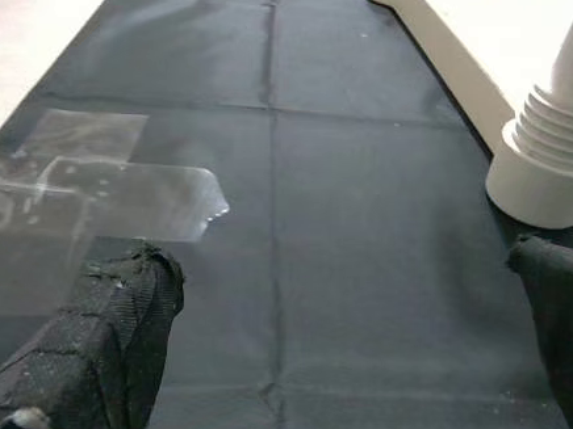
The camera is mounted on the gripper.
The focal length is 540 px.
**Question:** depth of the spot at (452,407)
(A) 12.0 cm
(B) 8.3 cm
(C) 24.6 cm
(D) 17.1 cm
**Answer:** (D) 17.1 cm

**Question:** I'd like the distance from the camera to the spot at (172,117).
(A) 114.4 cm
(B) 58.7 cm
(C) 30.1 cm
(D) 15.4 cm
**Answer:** (C) 30.1 cm

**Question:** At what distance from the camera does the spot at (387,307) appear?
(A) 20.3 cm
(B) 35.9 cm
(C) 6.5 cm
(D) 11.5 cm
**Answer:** (A) 20.3 cm

